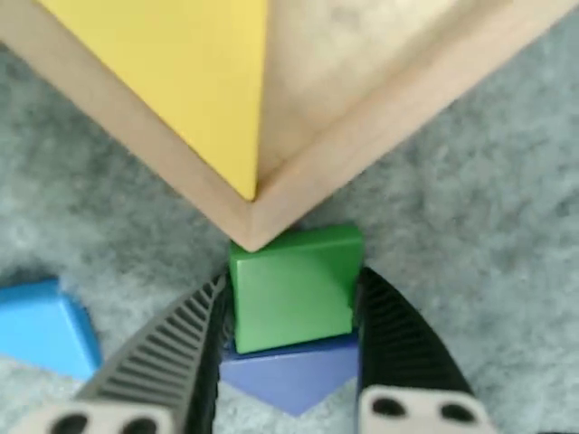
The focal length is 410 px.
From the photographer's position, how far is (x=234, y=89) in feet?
0.223

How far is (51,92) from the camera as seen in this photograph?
3.12 inches

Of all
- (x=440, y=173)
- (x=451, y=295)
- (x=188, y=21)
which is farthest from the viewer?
(x=451, y=295)

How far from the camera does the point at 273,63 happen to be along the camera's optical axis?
75mm

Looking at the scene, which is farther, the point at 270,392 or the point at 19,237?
the point at 270,392

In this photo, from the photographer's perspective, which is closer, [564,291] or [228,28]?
[228,28]

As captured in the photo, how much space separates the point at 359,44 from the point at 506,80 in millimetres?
31

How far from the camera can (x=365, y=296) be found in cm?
10.4

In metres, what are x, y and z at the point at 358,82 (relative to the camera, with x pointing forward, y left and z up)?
(0.082, -0.016, 0.026)

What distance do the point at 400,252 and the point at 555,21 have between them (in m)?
0.061

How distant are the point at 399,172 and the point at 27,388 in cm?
12.9

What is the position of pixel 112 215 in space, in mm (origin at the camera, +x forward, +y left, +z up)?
(95, 39, -1)

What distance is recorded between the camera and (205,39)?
0.207 feet

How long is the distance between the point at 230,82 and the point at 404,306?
0.067m

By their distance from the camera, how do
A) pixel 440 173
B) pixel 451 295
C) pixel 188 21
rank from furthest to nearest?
1. pixel 451 295
2. pixel 440 173
3. pixel 188 21

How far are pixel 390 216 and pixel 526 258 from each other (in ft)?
0.165

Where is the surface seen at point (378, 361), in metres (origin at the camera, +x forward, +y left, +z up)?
(0.084, -0.020, -0.030)

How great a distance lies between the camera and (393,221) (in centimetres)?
10.3

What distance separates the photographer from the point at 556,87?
0.279 ft

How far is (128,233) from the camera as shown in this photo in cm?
9.9

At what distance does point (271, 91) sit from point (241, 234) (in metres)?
0.032

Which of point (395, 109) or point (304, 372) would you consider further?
point (304, 372)

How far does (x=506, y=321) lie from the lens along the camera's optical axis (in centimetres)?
14.2
